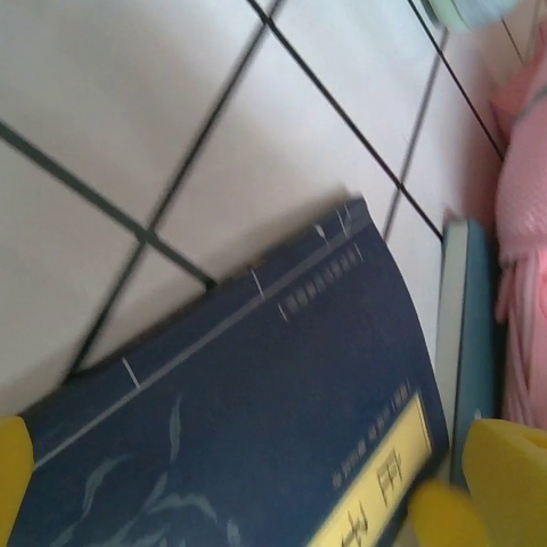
Which piece, left or right, would the yellow title label @ [358, 521] land in if the picture were sliced top to bottom at a point between the book @ [274, 418] and the yellow title label @ [358, 521]? -> right
If a bug swapped left and right in a detector, which object would it wrongly call the right one, the yellow title label @ [358, 521] or the book @ [274, 418]? -> the book
Trimming the image upward from its lower edge, which of the book @ [274, 418] or the yellow title label @ [358, 521] is the last to be trimmed off? -> the book
